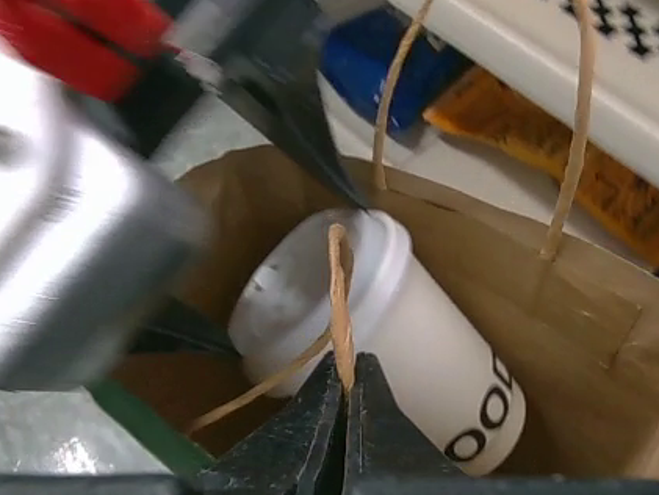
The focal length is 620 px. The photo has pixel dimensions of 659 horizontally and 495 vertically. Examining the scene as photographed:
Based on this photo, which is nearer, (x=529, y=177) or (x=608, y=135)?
(x=608, y=135)

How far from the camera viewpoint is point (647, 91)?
12.82 inches

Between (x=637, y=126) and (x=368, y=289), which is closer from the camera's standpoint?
(x=368, y=289)

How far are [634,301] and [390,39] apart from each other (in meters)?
0.425

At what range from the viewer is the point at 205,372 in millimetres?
275

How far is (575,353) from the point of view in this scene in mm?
252

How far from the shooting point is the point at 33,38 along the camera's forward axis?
0.085 m

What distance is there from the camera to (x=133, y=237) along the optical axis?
0.314 ft

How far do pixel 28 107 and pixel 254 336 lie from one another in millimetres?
167

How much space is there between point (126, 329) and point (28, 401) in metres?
0.456

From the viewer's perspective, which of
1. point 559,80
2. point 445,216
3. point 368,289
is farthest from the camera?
point 559,80

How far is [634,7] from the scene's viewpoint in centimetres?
36.6

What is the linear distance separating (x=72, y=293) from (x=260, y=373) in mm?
151

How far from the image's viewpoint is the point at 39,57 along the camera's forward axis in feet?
0.282

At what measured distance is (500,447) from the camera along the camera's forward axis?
0.263m

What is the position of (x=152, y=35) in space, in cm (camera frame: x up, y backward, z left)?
(3.0, -9.0, 2.5)

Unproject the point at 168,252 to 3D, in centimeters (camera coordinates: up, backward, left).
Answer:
(-0.1, -10.5, 2.7)

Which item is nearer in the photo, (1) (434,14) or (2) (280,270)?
(2) (280,270)

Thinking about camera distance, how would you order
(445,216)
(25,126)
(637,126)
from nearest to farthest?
(25,126)
(445,216)
(637,126)

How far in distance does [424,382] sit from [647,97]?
0.206m

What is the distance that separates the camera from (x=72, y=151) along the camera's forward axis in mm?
91

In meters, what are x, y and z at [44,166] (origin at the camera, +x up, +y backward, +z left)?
(0.011, -0.089, 0.039)

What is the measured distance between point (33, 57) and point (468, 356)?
209 millimetres
